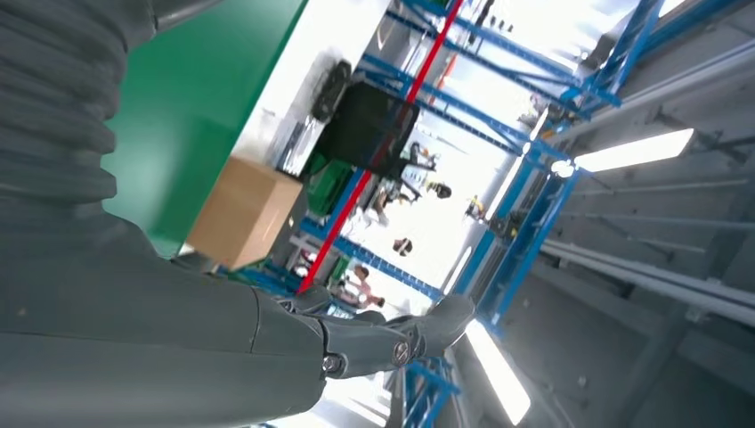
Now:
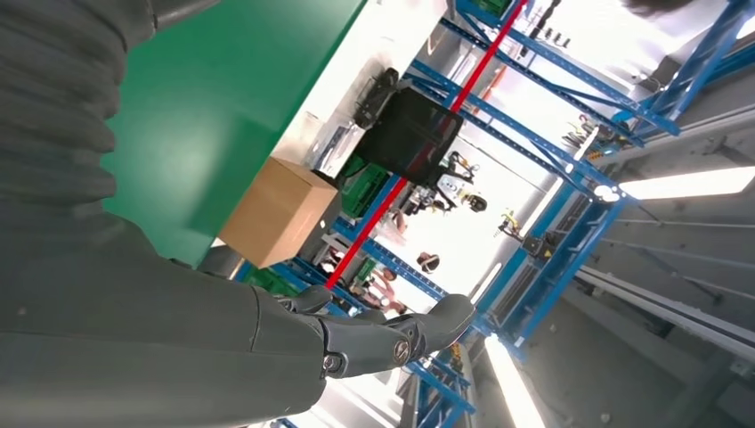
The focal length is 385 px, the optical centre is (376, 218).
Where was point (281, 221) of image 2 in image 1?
[249, 220]
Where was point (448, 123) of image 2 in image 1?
[405, 113]
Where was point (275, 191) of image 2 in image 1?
[239, 190]
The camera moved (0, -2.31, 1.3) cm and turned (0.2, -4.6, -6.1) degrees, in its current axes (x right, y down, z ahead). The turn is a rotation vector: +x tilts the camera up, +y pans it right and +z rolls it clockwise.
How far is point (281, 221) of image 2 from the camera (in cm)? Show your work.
Match in image 1: (249, 220)
Lens distortion: small
With the camera's turn undone = (249, 220) rotated by (-0.2, 4.6, 6.1) degrees = (283, 210)
Shift in y = 210 - 221 = -11 px
Pixels from centre = 210 - 218 = -8 px
Depth = (focal length × move down - pixels from centre × move ahead) / shift = (385 × (-2.31) - (-8) × 1.3) / (-11) = (-889.35 - (-10.4)) / (-11) = -878.95 / (-11) = 79.9 cm
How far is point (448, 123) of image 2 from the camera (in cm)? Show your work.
Match in image 1: (405, 113)
Lens distortion: small
With the camera's turn undone = (405, 113) rotated by (-0.2, 4.6, 6.1) degrees = (447, 119)
Shift in y = 119 - 123 = -4 px, too small to triangulate
Depth by eye ≈ 190.3 cm
